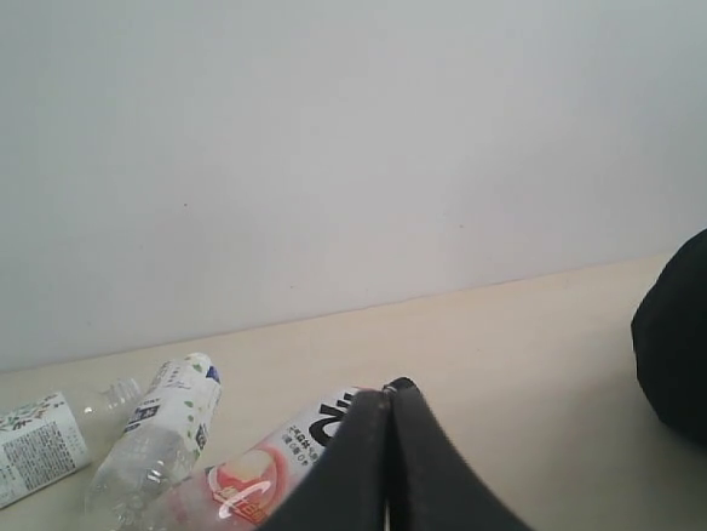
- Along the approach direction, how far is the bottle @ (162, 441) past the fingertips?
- 25.1 cm
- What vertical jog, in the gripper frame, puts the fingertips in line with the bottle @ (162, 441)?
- down 18.7 cm
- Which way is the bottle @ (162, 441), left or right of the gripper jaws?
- left
